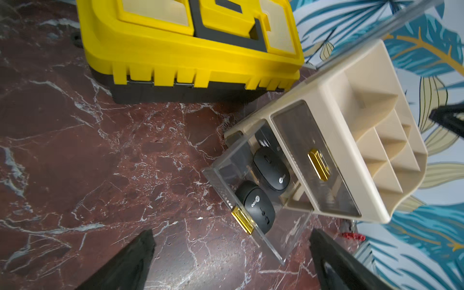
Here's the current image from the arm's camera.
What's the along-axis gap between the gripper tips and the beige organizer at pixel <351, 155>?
11.4 centimeters
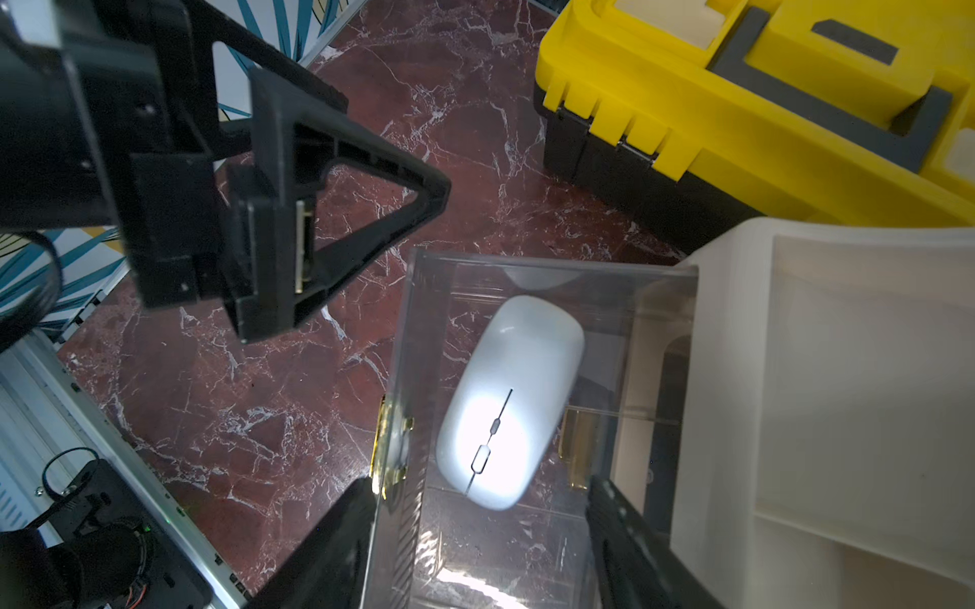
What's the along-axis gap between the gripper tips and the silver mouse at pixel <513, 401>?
7.8 centimeters
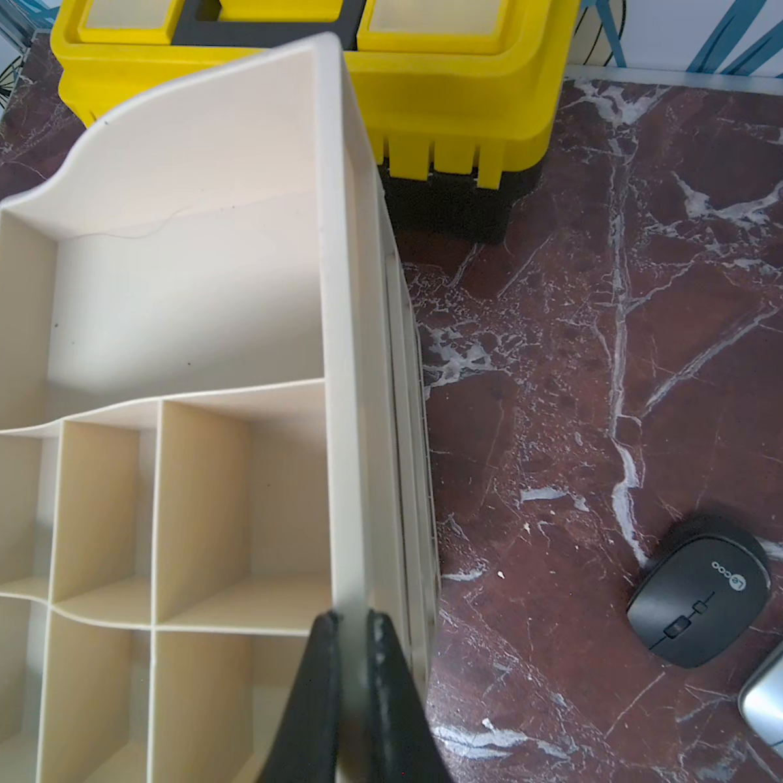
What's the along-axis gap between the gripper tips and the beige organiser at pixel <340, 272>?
3.7 centimeters
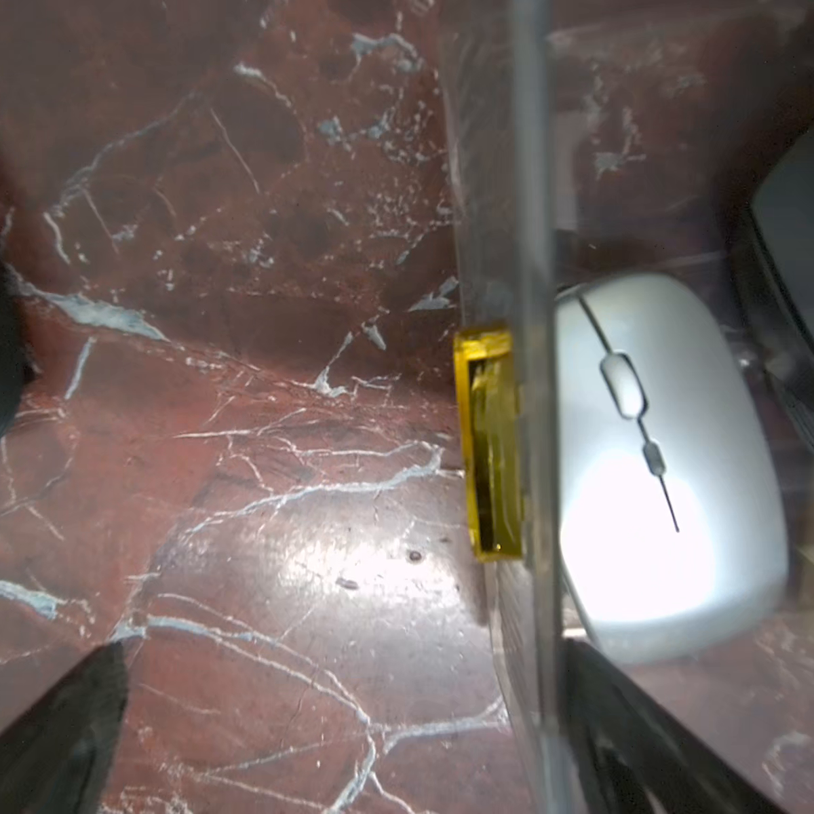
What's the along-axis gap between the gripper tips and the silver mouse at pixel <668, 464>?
3.0 centimeters
